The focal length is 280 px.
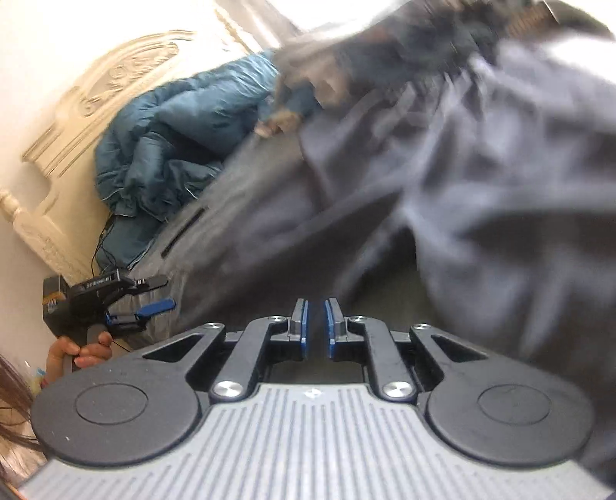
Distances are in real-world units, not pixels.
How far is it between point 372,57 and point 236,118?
570 millimetres

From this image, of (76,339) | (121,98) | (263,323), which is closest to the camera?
(263,323)

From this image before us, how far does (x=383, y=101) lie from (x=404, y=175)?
0.622 feet

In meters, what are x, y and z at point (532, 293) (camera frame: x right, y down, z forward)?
(0.123, 0.032, 0.123)

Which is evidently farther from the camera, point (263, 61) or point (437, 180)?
point (263, 61)

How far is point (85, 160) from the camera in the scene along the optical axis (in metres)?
0.907

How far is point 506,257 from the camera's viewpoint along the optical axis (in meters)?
0.147

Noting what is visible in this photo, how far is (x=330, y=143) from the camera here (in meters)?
0.372

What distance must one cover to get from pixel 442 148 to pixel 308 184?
18.3cm

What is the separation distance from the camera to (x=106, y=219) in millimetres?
961

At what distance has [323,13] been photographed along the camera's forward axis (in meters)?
1.934

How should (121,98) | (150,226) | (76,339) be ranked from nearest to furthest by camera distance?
1. (76,339)
2. (150,226)
3. (121,98)

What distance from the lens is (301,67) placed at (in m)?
0.551

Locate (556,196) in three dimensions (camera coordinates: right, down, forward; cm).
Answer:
(16.3, -2.7, 13.7)

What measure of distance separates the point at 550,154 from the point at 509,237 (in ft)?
0.285

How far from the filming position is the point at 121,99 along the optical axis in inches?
41.19

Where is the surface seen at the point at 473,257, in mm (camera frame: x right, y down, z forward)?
(105, 14, 165)

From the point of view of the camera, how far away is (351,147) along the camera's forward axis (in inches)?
13.47

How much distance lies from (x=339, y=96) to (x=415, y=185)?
1.336 feet

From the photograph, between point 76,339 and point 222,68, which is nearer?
point 76,339

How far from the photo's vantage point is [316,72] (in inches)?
21.15

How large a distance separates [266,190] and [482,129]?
1.174 feet

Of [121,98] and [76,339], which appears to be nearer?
[76,339]
